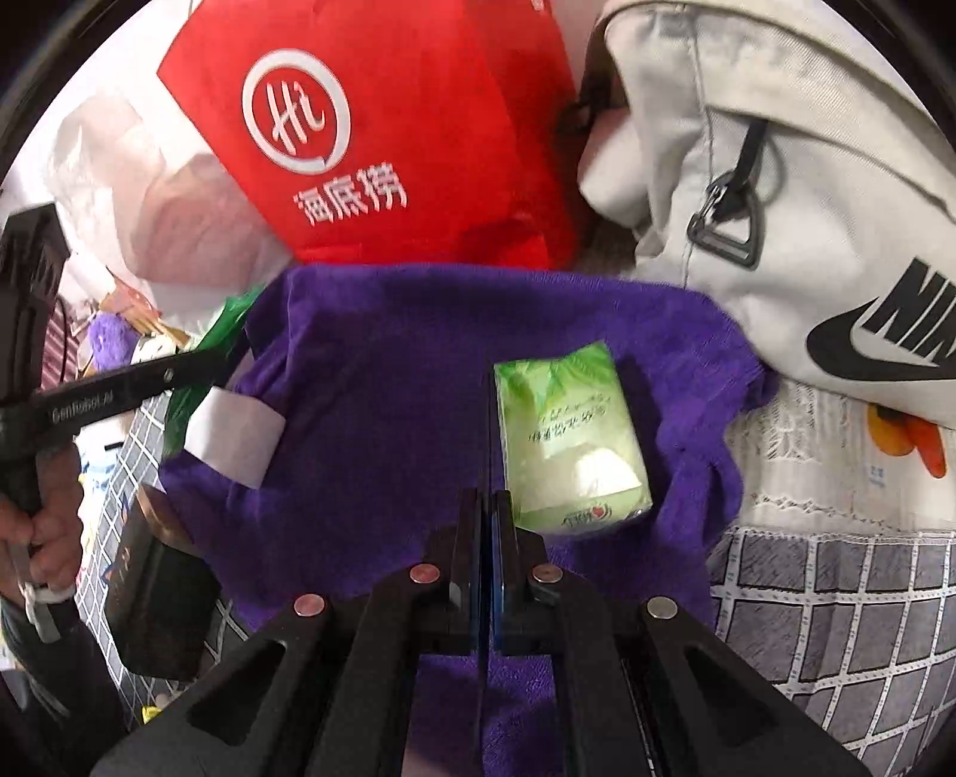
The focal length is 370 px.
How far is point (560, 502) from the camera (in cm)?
12.6
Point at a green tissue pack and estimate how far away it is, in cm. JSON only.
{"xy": [575, 476], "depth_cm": 12.7}
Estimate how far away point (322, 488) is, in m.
0.187
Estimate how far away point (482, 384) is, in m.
0.190
